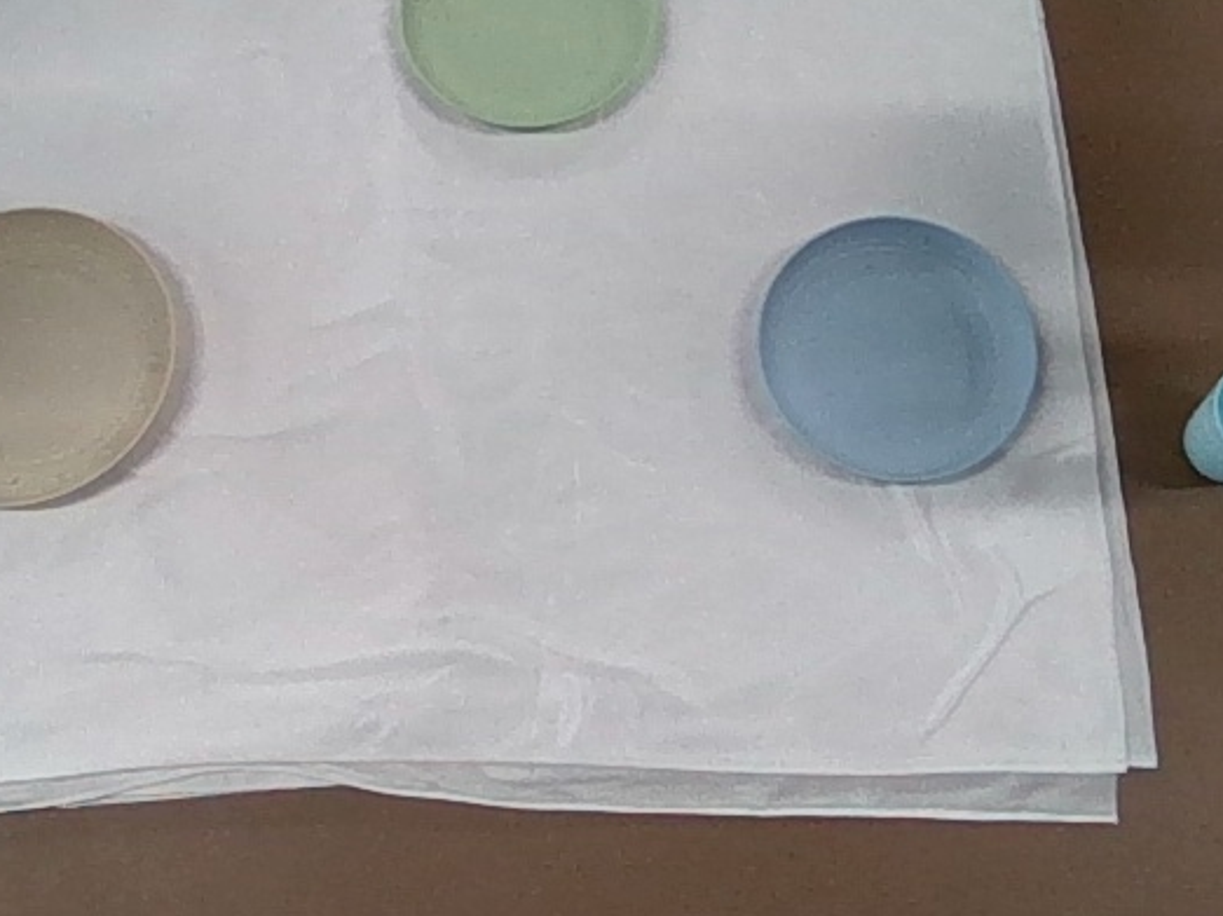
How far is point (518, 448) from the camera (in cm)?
109.9
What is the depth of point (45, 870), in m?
1.009
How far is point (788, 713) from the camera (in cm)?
102.3
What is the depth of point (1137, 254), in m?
1.142
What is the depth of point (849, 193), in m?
1.162
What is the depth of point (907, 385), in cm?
110.2
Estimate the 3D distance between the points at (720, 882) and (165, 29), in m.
0.751
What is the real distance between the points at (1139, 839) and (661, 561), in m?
0.354
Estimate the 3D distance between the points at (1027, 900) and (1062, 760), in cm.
9.2
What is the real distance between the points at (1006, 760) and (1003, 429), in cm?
22.2
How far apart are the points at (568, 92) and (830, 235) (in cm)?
22.9
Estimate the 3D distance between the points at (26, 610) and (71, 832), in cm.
15.0
